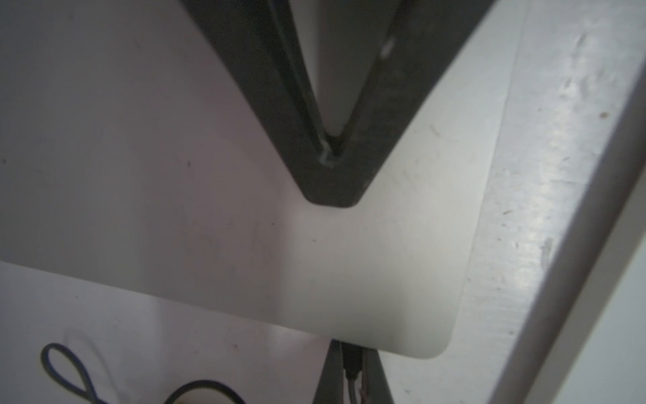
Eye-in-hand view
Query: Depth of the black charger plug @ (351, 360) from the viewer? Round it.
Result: 4 inches
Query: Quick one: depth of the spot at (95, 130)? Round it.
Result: 4 inches
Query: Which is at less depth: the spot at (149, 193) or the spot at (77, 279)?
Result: the spot at (149, 193)
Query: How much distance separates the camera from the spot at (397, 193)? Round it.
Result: 3 inches
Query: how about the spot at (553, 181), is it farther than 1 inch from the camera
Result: yes
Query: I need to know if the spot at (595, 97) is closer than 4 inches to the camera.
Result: yes
